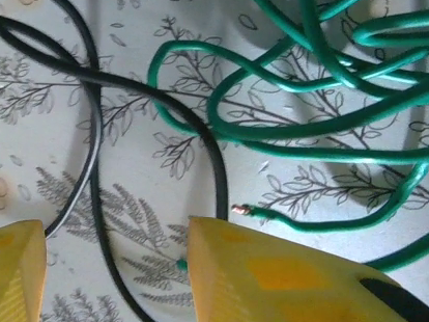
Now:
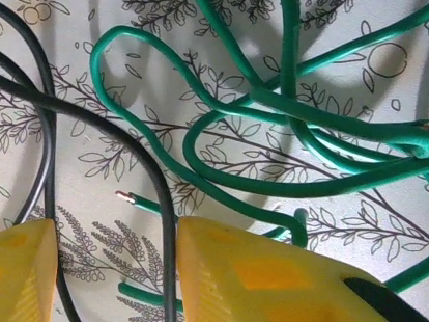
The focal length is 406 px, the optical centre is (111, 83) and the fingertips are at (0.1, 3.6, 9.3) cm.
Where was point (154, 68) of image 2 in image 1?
[137, 35]
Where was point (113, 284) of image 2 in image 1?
[116, 245]
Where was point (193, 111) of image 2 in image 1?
[175, 75]
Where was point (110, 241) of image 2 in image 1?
[110, 204]
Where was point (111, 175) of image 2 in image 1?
[106, 141]
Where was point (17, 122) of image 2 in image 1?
[22, 95]
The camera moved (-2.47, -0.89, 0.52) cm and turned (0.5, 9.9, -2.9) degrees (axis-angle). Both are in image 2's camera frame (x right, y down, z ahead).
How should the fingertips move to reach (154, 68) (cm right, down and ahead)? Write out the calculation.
Match in image 1: (137, 35)
Lens distortion: small
Corrected for the turn = (137, 35) rotated by (-0.5, -9.9, 2.9) degrees = (69, 38)
Shift in x = 69 - 154 = -85 px
Pixels from centre = 69 - 111 = -42 px
Depth = (focal length * move right - pixels from centre * move ahead) / shift = (406 * (-2.47) - (-42) * 0.52) / (-85) = (-1002.82 - (-21.84)) / (-85) = -980.98 / (-85) = 11.5 cm
Right of the camera = (x - centre x) * depth / focal length = (154 - 111) * 11.5 / 406 = 1.2 cm
Down from the camera = (y - centre y) * depth / focal length = (68 - 83) * 11.5 / 406 = -0.4 cm
Offset = (right, down, depth) - fingertips = (1.2, -0.4, 11.5) - (0.1, 3.6, 9.3) = (1.1, -4.0, 2.2) cm
Between the fingers? no
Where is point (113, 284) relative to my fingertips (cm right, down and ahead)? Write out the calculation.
Match in image 1: (116, 245)
Lens distortion: small
Corrected for the turn = (116, 245) rotated by (-0.5, -9.9, 2.9) degrees = (37, 250)
Shift in x = 37 - 113 = -76 px
Pixels from centre = 37 - 111 = -74 px
Depth = (focal length * move right - pixels from centre * move ahead) / shift = (406 * (-2.47) - (-74) * 0.52) / (-76) = (-1002.82 - (-38.48)) / (-76) = -964.34 / (-76) = 12.7 cm
Right of the camera = (x - centre x) * depth / focal length = (113 - 111) * 12.7 / 406 = 0.1 cm
Down from the camera = (y - centre y) * depth / focal length = (284 - 83) * 12.7 / 406 = 6.3 cm
Offset = (right, down, depth) - fingertips = (0.1, 6.3, 12.7) - (0.1, 3.6, 9.3) = (0.0, 2.7, 3.4) cm
Between the fingers? no
